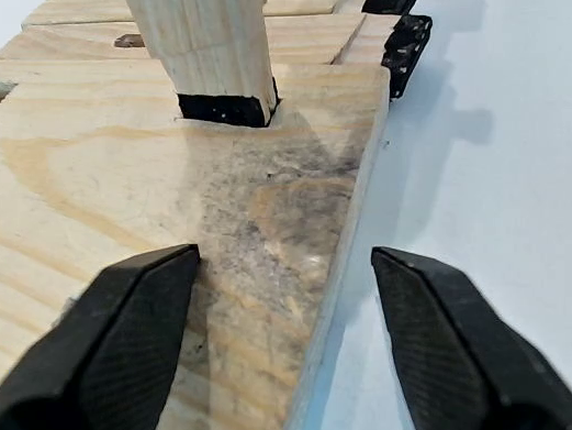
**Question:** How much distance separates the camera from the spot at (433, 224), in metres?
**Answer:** 0.118 m

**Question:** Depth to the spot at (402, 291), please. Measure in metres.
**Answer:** 0.078 m

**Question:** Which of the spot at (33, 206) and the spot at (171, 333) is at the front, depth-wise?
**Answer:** the spot at (171, 333)

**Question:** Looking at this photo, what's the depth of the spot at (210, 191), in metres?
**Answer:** 0.108 m

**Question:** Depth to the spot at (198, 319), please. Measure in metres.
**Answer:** 0.089 m

